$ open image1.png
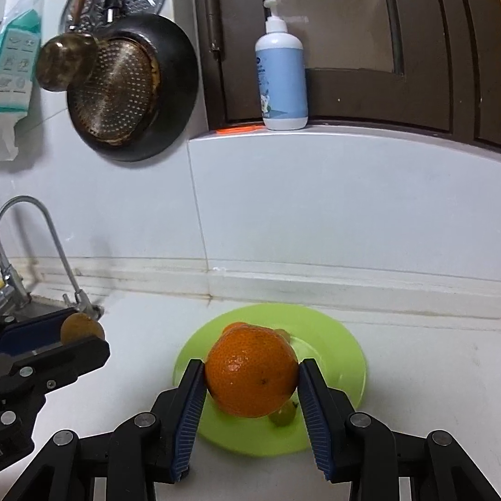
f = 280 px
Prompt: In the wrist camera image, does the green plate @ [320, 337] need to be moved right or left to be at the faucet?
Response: left

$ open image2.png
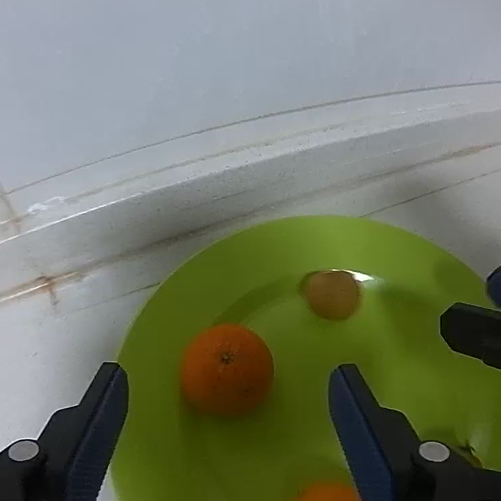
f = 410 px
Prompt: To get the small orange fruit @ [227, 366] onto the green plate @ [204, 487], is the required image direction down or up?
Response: down

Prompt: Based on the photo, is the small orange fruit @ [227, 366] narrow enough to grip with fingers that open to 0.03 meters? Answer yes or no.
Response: No

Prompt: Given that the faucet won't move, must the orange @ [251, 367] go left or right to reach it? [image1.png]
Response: left

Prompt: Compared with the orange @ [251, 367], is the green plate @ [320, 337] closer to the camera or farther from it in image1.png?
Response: farther

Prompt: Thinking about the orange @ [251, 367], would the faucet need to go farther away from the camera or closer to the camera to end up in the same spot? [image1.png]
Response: closer

